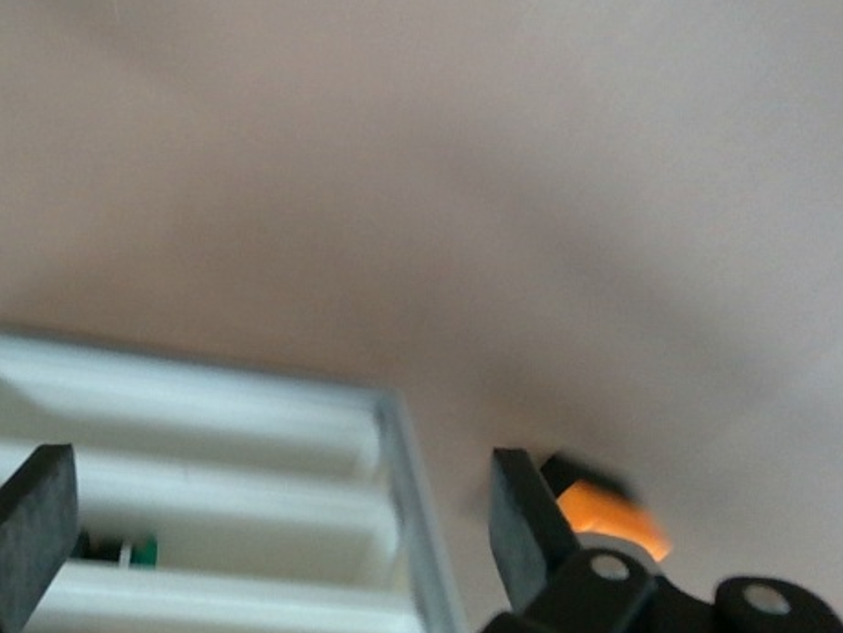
Q1. please estimate depth for the metal bolt at column 763, row 597
A1. 3.8 inches

Q2. Quick one: is the metal bolt at column 763, row 597 leftward of the tool tip?
A2. nope

